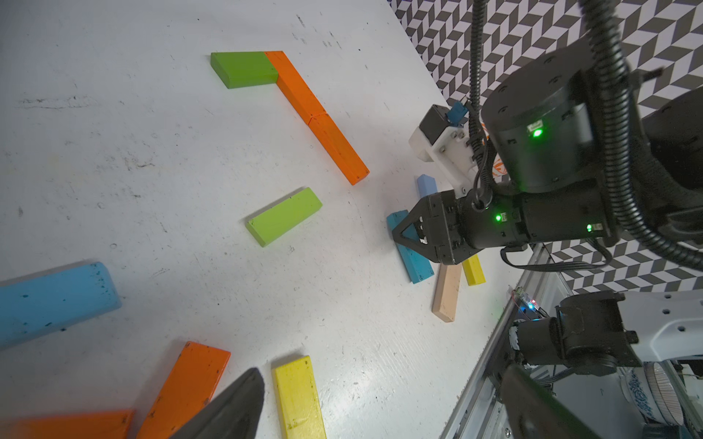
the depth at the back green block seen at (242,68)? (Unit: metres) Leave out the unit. 0.269
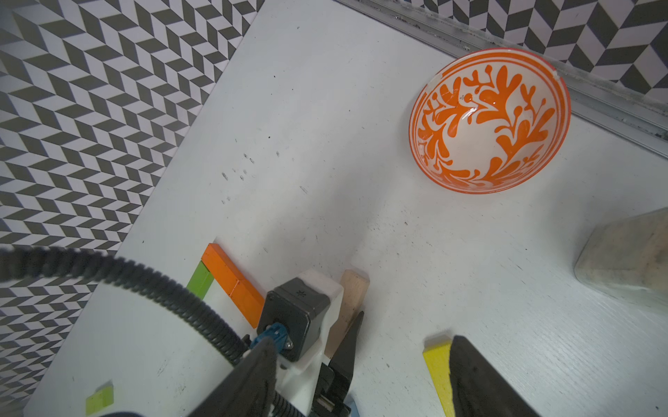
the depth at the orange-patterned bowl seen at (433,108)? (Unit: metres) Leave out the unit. 0.238
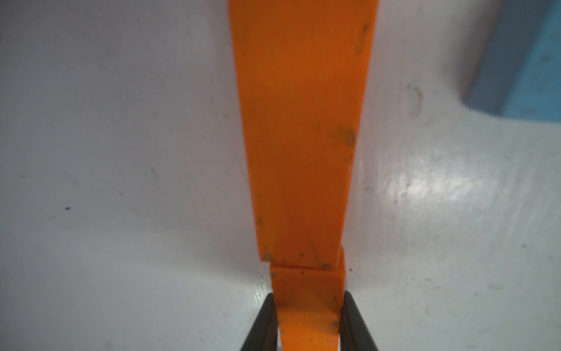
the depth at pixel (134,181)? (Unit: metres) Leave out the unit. 0.077
